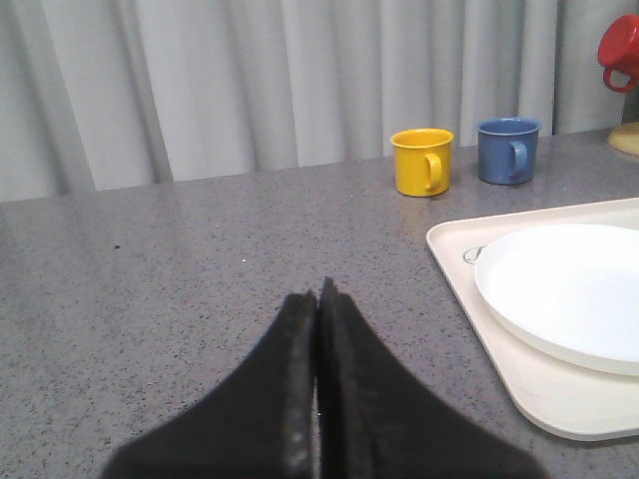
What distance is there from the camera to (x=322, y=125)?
739mm

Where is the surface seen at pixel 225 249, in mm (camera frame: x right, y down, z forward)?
(-103, 35, 531)

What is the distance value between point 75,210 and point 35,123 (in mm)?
144

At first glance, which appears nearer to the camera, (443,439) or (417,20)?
(443,439)

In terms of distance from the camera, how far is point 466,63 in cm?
71.7

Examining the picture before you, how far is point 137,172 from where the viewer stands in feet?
2.45

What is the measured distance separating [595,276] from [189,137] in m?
0.55

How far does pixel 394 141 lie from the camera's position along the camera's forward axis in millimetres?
612

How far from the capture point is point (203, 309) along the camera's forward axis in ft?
1.41

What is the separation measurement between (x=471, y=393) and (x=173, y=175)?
56.8 cm

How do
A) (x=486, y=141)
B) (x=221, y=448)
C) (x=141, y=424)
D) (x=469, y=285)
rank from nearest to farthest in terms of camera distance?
1. (x=221, y=448)
2. (x=141, y=424)
3. (x=469, y=285)
4. (x=486, y=141)

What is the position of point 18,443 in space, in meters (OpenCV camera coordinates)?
(-0.194, 0.146, 0.316)

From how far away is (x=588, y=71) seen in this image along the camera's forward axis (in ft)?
2.41

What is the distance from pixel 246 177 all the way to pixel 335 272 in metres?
0.33

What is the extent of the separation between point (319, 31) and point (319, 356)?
0.65 m

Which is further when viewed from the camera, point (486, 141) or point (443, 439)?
point (486, 141)

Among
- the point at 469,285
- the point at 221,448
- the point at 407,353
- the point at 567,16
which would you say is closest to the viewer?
the point at 221,448

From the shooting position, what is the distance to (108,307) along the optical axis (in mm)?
451

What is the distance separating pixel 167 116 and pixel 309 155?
215 millimetres

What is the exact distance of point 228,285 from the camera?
46.2 centimetres

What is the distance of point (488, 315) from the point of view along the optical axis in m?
0.38

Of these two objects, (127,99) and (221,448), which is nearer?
(221,448)

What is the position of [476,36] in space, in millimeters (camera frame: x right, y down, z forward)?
(221, -255, 696)
